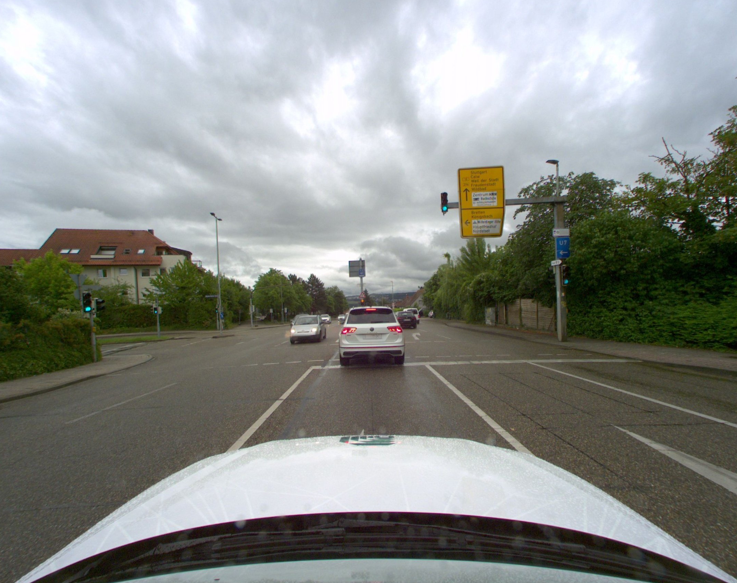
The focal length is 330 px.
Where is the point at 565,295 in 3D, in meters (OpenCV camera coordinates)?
(9.63, 0.25, 16.54)

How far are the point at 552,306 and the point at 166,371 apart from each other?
18.4 meters

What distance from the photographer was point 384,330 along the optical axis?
8.66 meters

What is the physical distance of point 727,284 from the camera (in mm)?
11757

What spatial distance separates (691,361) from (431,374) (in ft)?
23.5

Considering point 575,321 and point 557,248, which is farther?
point 575,321

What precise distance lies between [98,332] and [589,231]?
2149cm

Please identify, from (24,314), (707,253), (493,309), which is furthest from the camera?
(493,309)

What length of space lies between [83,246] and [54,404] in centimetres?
5092

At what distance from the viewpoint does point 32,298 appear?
11480 millimetres

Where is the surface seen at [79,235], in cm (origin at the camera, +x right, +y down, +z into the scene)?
(-4059, -767, 4662)

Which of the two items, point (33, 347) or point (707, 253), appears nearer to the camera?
point (33, 347)

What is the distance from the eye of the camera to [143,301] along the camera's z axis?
1759 inches

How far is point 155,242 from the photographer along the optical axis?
4828 cm

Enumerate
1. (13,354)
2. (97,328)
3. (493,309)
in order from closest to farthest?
1. (13,354)
2. (97,328)
3. (493,309)

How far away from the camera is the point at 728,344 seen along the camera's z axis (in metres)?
10.7

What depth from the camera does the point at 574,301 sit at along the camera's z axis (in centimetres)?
1568

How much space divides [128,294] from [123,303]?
647 centimetres

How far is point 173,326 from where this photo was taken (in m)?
38.5

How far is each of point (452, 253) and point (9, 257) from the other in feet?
189

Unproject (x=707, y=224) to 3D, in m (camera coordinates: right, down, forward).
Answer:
(12.27, -2.35, 12.45)

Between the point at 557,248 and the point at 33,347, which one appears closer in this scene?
the point at 33,347

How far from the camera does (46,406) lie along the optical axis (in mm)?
6296
